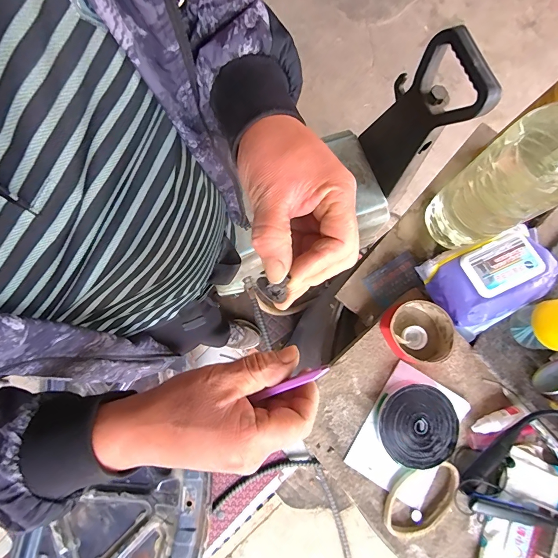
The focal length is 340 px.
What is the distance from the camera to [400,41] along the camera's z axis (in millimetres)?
1778

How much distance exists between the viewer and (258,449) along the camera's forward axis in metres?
0.221

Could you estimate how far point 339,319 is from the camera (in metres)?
0.511

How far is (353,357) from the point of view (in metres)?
0.458

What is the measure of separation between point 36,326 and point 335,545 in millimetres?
1433

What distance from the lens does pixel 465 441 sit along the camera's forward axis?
1.427 ft

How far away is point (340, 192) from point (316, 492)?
1.382 m

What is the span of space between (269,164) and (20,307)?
18.4 cm

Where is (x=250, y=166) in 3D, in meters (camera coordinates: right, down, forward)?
(-0.020, -0.080, 0.243)

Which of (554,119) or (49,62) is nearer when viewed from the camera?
(49,62)

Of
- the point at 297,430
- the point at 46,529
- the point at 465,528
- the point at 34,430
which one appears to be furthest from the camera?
the point at 46,529

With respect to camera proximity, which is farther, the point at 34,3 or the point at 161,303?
the point at 161,303

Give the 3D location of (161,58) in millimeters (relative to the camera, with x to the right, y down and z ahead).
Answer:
(-81, -151, 235)

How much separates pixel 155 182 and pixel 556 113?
395mm

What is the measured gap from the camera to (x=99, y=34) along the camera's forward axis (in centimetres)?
19.6

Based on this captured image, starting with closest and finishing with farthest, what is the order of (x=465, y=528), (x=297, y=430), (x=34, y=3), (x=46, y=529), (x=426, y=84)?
(x=34, y=3)
(x=297, y=430)
(x=465, y=528)
(x=426, y=84)
(x=46, y=529)

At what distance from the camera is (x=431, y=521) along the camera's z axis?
1.370 feet

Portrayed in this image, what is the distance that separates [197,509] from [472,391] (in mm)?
1157

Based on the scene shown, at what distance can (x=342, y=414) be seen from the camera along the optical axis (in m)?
0.444

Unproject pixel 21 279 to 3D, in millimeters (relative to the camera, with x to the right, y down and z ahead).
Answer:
(-156, 0, 208)

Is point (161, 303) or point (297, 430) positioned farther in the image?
point (161, 303)

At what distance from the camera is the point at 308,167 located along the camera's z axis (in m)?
0.233

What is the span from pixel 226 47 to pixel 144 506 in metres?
1.517
